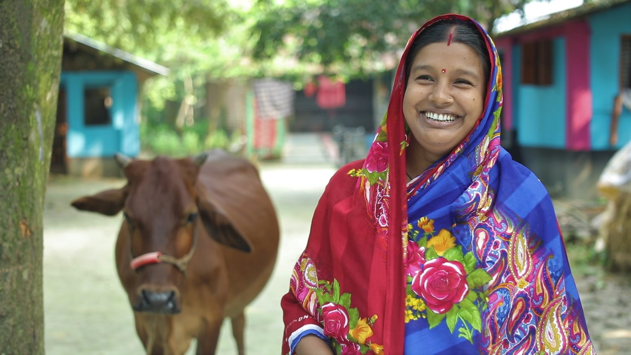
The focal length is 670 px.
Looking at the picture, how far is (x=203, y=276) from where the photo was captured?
326cm

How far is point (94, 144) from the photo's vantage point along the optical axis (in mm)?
14781

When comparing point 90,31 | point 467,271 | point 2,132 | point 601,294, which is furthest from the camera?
point 90,31

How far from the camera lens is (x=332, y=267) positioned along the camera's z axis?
1768mm

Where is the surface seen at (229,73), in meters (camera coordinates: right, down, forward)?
(-2.33, -2.82, 18.16)

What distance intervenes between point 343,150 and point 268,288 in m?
8.77

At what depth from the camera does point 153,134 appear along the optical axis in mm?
21375

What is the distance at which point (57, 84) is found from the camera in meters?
2.24

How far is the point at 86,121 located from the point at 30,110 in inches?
544

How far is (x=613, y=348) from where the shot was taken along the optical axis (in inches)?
172

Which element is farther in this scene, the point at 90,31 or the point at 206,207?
the point at 90,31

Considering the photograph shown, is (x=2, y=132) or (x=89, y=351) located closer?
(x=2, y=132)

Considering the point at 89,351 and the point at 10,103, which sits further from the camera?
the point at 89,351

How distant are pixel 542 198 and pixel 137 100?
47.5ft

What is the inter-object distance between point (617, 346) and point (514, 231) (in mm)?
3329

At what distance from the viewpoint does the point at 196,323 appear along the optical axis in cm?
328

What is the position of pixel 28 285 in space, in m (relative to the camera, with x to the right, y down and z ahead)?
(-0.90, 0.34, 2.10)

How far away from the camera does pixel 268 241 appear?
440cm

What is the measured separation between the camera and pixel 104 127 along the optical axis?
14820mm

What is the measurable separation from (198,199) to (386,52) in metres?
6.67

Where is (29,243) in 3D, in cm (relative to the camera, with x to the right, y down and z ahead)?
(-89, 21, 210)

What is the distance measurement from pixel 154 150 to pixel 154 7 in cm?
1066

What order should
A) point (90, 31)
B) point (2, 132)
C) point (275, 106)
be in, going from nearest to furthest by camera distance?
point (2, 132), point (90, 31), point (275, 106)
